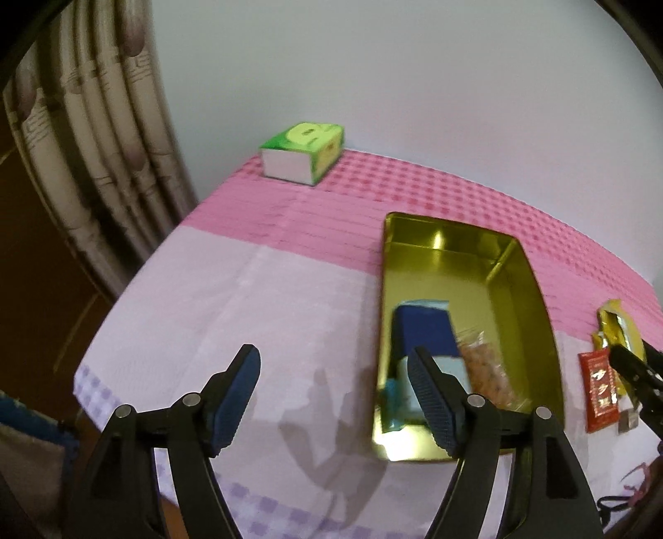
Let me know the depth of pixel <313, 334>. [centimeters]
23.0 cm
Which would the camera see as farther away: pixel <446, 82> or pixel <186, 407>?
Pixel <446, 82>
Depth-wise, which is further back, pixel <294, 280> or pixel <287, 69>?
Pixel <287, 69>
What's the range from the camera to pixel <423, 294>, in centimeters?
25.7 cm
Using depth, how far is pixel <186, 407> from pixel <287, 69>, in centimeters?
53.9 cm
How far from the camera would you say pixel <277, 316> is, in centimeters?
24.1 cm
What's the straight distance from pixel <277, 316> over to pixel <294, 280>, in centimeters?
4.6 cm
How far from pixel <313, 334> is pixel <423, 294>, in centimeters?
12.1 cm
